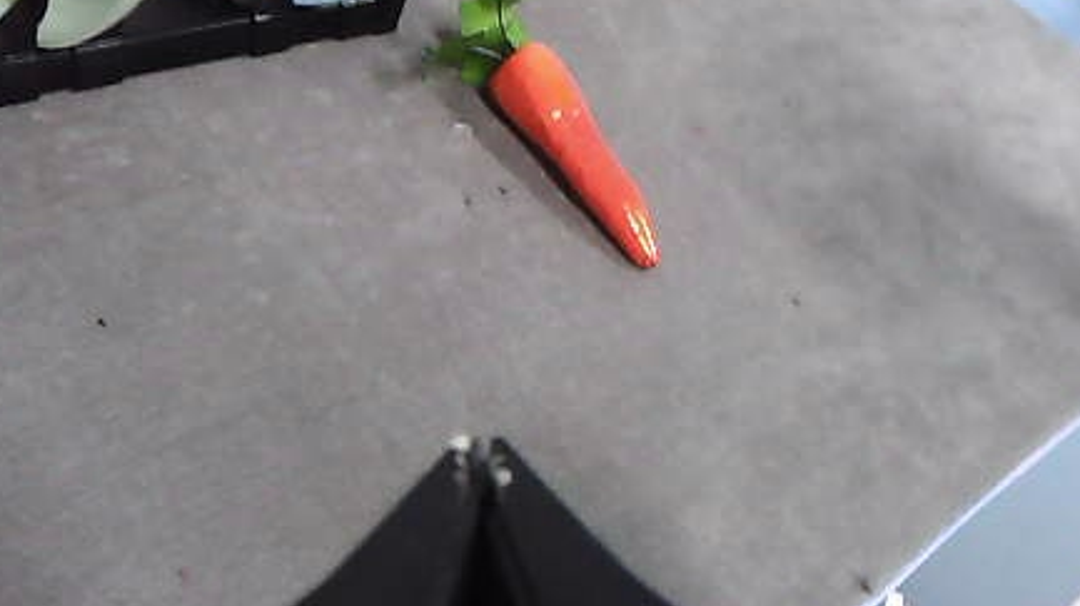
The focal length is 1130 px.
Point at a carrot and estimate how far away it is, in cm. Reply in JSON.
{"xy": [530, 83], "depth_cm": 60.3}
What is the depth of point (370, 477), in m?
0.435
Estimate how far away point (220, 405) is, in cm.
43.4
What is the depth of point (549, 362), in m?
0.509
